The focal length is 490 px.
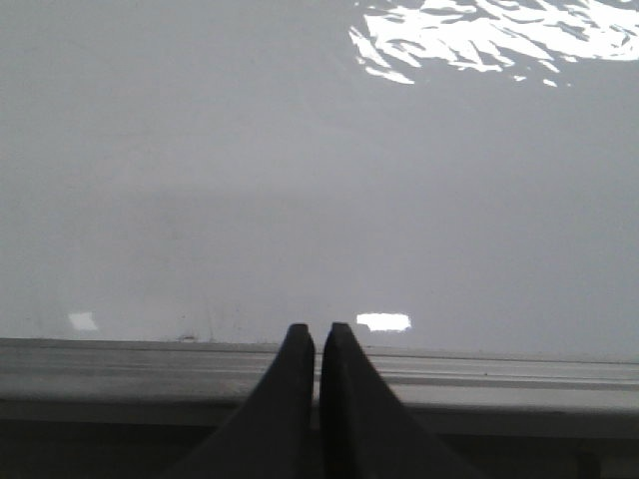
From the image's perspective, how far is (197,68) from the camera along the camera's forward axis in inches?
7.40

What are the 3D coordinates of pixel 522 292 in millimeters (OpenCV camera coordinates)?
(72, 26, 175)

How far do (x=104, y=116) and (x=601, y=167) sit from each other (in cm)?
18.4

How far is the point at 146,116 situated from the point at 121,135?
0.01 meters

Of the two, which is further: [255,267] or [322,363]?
[255,267]

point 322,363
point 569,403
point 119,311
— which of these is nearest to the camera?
point 322,363

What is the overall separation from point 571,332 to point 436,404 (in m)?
0.06

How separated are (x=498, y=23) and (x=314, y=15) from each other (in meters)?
0.07

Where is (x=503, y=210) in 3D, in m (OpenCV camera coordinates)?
(0.066, -0.003, 0.178)

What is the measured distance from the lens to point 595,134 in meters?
0.18

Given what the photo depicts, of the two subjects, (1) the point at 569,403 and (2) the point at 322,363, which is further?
(1) the point at 569,403

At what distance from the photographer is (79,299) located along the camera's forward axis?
0.595ft

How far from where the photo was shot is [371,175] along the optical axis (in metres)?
0.18

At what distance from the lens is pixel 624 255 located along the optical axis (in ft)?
0.57

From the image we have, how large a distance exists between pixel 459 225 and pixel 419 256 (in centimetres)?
1.9

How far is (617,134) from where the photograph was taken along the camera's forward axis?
0.18m

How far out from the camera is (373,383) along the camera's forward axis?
0.283ft

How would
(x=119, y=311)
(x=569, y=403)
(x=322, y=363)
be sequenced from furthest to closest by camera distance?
(x=119, y=311), (x=569, y=403), (x=322, y=363)

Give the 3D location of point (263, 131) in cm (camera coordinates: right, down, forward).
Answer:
(-2.1, -3.3, 18.5)

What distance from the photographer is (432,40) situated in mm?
186

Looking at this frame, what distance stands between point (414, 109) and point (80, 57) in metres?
0.13

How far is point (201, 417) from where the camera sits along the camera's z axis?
159 millimetres
